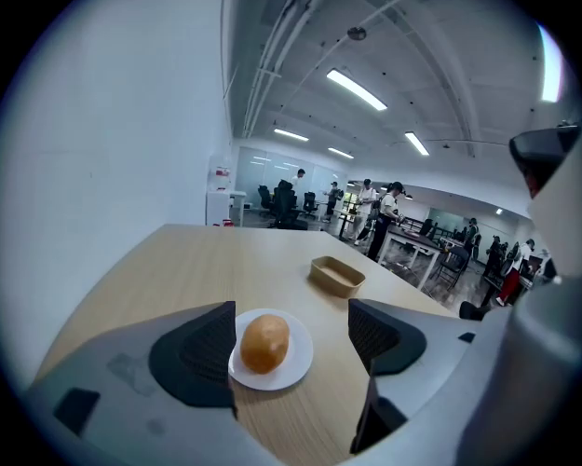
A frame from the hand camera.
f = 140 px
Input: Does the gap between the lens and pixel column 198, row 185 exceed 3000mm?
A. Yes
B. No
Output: B
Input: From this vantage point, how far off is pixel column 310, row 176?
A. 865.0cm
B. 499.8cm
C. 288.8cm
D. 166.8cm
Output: B
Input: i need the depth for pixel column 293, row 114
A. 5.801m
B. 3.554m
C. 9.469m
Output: B
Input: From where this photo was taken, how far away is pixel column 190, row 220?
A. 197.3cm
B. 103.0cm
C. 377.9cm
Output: B
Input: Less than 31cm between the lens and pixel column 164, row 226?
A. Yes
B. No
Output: B
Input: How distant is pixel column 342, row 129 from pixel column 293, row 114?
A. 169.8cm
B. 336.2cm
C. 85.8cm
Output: A
